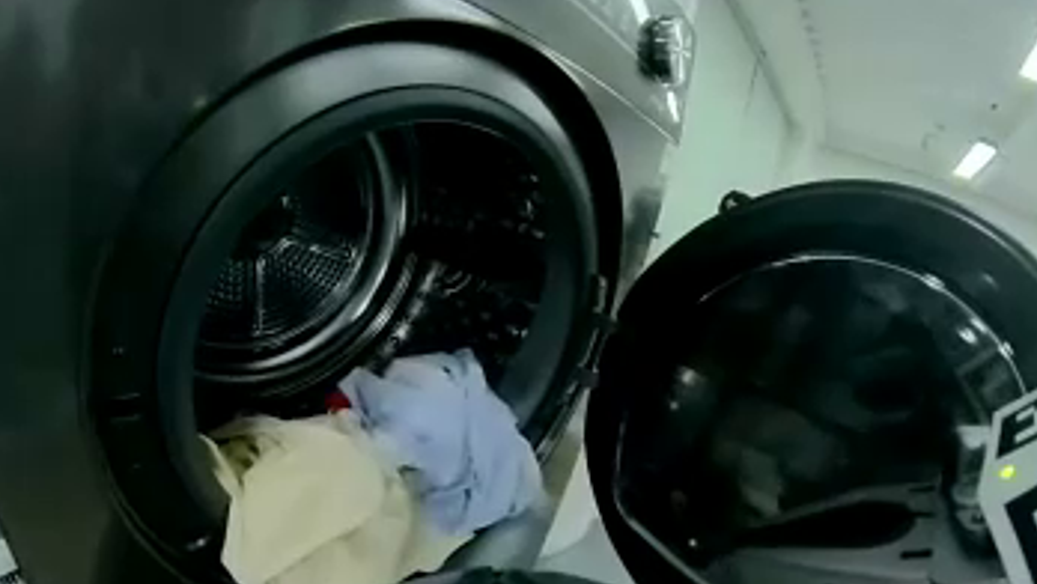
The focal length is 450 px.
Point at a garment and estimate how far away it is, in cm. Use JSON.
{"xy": [436, 412], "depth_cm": 38.7}
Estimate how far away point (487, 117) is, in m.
0.279
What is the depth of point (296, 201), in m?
0.656
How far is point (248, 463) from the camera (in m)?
0.317
